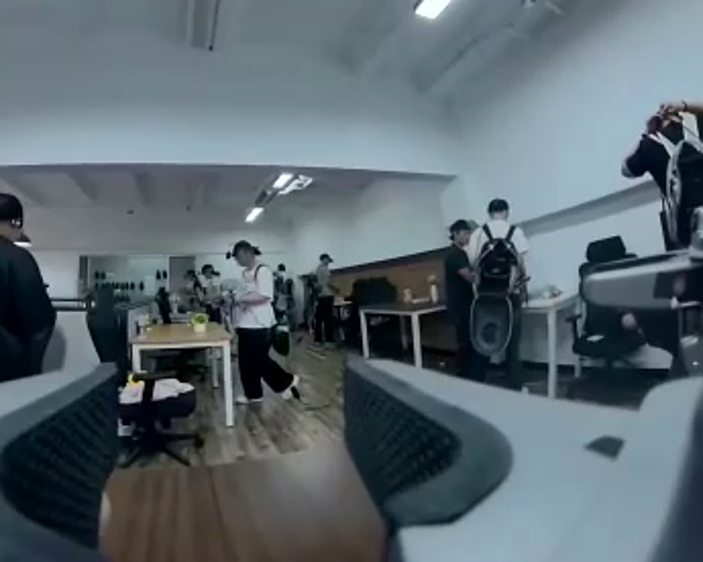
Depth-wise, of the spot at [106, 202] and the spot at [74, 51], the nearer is the spot at [74, 51].
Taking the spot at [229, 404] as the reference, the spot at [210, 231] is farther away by 8.7 ft.
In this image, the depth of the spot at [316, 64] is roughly 8.7 ft.
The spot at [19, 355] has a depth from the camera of 2.2 ft.
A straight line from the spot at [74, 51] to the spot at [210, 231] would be 12.1 ft long.
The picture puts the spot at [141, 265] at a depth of 14.4 ft.
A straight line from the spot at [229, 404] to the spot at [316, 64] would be 10.7 ft long.
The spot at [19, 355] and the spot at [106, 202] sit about 15.8 ft from each other.
